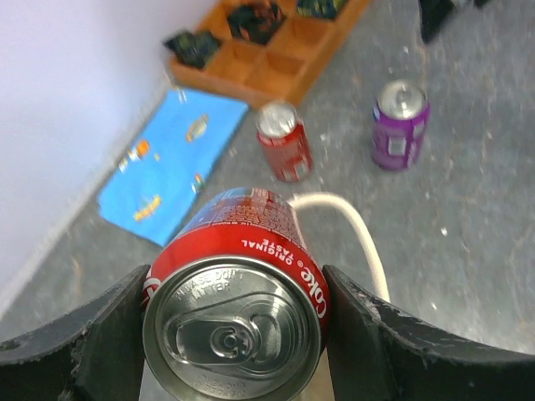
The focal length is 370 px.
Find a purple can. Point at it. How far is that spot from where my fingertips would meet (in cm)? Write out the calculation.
Where the fingertips would meet: at (236, 270), depth: about 14.9 cm
Purple can: at (401, 111), depth: about 42.4 cm
Forward = object depth - fingertip depth = 42.4 - 14.9 = 27.5 cm
Right of the fingertips: about 18.9 cm
Down from the fingertips: about -15.0 cm
Total distance = sqrt(forward^2 + right^2 + down^2) = sqrt(27.5^2 + 18.9^2 + (-15.0)^2) = 36.6 cm
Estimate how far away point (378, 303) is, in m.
0.099
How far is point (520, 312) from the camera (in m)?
0.406
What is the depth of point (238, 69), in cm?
68.5
